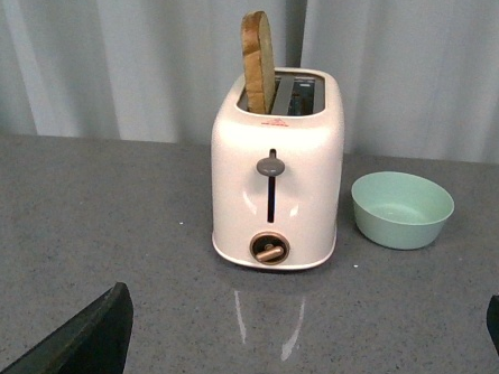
For my lab report, what is the width of the green bowl (millimetres)?
=> About 115 millimetres.
Can you estimate how wide the toaster actually is (millimetres)?
=> Around 120 millimetres across.
